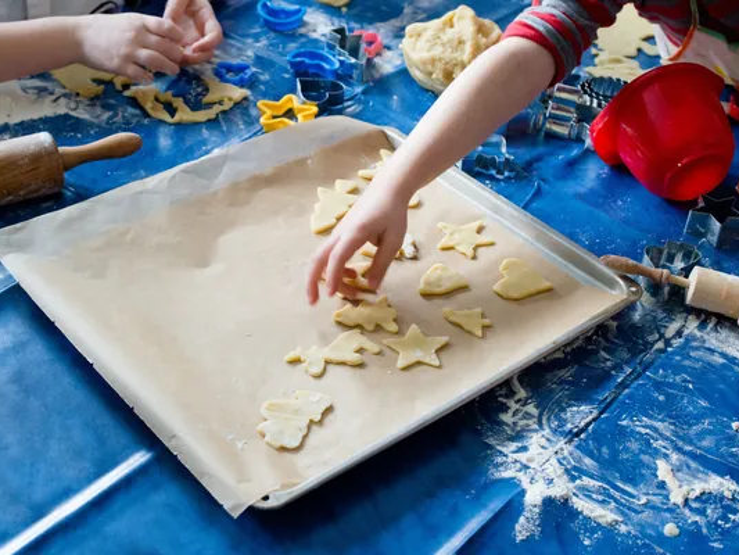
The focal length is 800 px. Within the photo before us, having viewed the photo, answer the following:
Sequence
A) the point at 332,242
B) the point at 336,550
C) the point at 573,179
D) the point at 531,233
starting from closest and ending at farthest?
the point at 336,550, the point at 332,242, the point at 531,233, the point at 573,179

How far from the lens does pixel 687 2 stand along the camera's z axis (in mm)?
1118

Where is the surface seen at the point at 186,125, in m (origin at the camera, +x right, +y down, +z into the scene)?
(-0.28, -0.23, 1.21)

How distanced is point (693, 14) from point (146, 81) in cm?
81

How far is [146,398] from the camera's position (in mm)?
751

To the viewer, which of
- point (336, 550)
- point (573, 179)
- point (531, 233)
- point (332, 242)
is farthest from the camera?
point (573, 179)

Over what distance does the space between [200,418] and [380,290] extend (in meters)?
0.27

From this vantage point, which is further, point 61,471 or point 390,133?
point 390,133

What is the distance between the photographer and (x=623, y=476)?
0.77 meters

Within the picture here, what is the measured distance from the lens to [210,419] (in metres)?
0.75

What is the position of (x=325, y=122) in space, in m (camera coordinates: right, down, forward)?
(-0.06, -0.22, 1.14)

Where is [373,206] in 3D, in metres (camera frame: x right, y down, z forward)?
(0.00, -0.08, 0.85)

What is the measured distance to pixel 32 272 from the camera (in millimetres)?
869

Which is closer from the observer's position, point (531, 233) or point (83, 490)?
point (83, 490)

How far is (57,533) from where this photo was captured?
2.25 ft

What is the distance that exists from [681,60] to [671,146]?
29cm

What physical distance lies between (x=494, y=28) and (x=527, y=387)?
28.4 inches

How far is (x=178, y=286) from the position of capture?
2.92 feet

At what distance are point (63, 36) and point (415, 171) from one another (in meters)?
0.63

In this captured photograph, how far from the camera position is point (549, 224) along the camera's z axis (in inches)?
43.0

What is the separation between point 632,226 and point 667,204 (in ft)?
0.27

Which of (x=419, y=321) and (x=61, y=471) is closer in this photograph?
(x=61, y=471)

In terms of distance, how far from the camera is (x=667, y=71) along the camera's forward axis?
1093 millimetres
